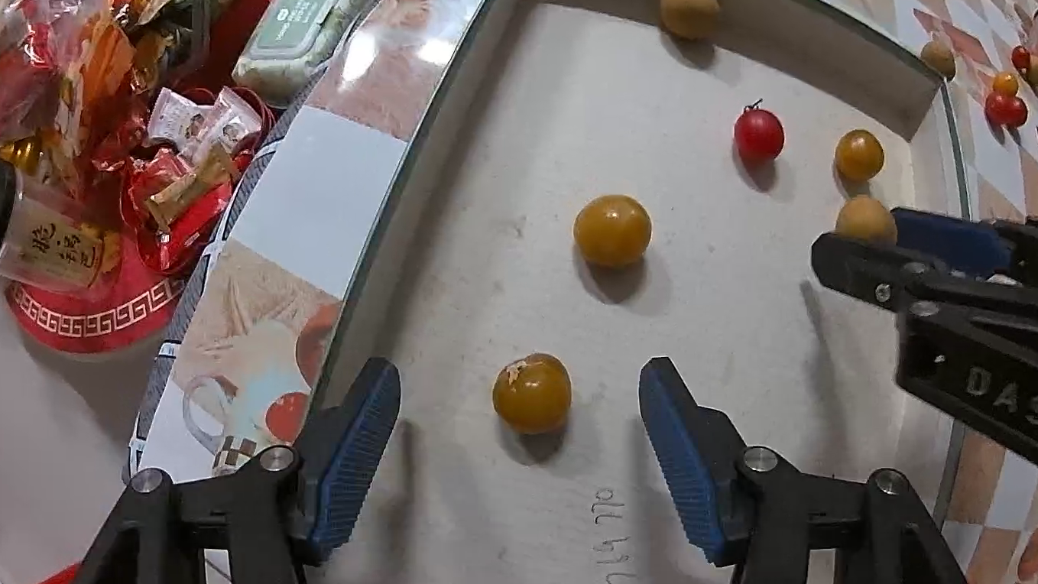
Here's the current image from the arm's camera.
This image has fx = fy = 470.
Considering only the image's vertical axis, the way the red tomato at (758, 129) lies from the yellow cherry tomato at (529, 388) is up.
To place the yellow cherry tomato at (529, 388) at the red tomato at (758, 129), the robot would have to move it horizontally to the right in the image.
